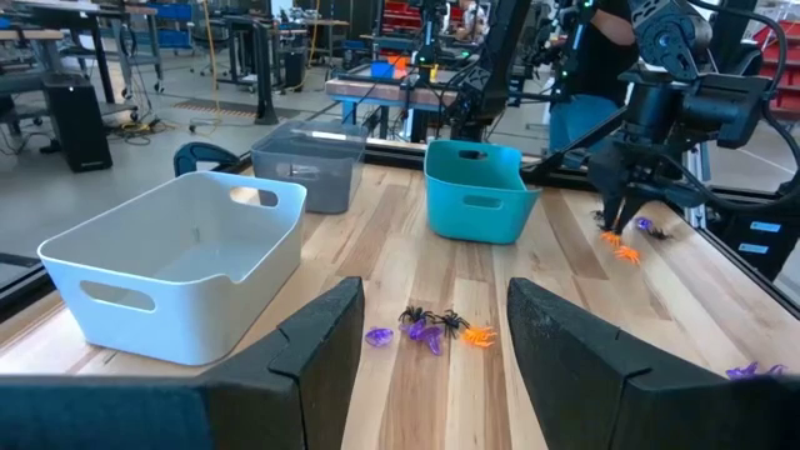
Straight-line range from the fingertips to the black spider at 451,320: 272 mm.
Measured along the approach axis, the fingertips are short of the teal bin at 481,200 by 368 mm.
The depth at the white bin at 173,268 is 409 mm.
The left/right gap between the gripper fingers and the white bin at 173,268 measures 245 mm left.
To line the gripper up with the teal bin at 481,200, it needs to move 82 mm right.
